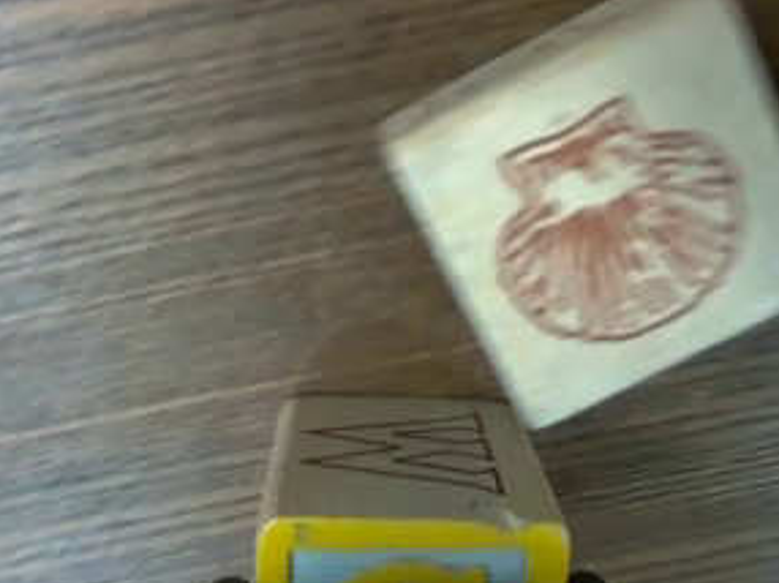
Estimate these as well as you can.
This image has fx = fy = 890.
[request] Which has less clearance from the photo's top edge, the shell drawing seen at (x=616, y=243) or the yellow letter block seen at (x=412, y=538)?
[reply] The shell drawing.
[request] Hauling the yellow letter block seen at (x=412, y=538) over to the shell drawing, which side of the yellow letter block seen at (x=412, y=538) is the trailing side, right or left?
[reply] Left.
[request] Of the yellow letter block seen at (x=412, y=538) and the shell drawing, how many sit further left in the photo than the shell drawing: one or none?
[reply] One.
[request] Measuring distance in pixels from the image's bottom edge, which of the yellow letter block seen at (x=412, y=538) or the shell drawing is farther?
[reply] The shell drawing.
